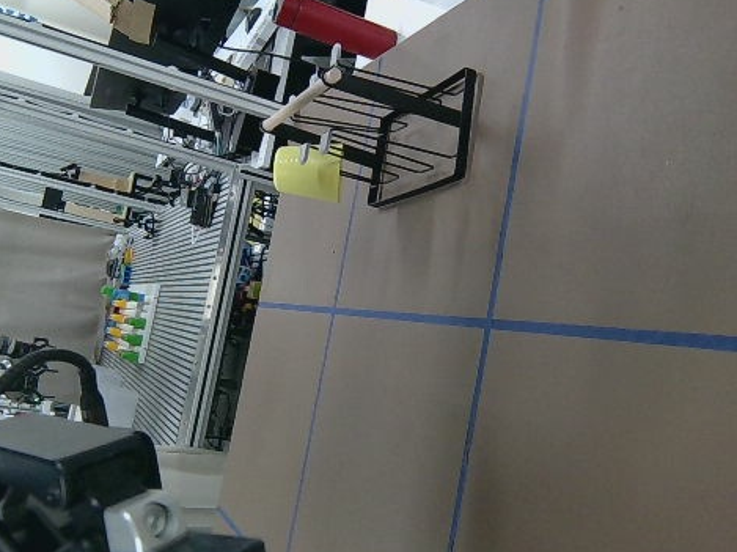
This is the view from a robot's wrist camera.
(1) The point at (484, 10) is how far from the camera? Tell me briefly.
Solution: The range from the camera to the point at (484, 10) is 85.0 cm.
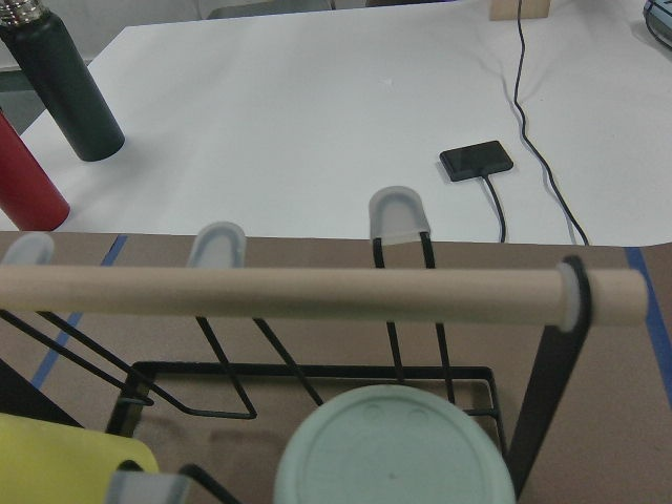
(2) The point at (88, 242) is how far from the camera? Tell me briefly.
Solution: The range from the camera to the point at (88, 242) is 42.7 cm.
